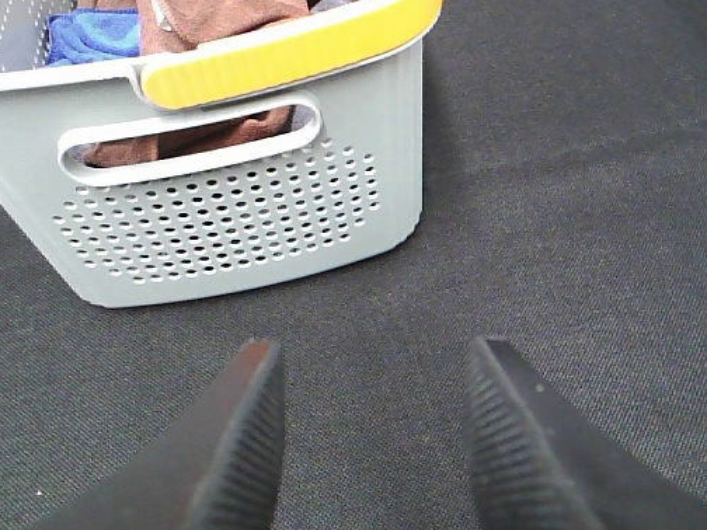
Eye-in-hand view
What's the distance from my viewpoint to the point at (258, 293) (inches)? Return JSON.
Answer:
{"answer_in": 17.3}
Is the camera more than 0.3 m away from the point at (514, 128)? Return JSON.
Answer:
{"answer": true}
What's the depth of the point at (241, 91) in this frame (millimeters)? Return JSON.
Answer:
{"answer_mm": 293}
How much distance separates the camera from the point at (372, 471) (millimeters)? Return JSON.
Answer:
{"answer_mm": 368}
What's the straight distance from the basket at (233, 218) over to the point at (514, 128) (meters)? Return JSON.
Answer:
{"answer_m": 0.238}
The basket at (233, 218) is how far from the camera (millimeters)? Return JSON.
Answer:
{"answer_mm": 372}
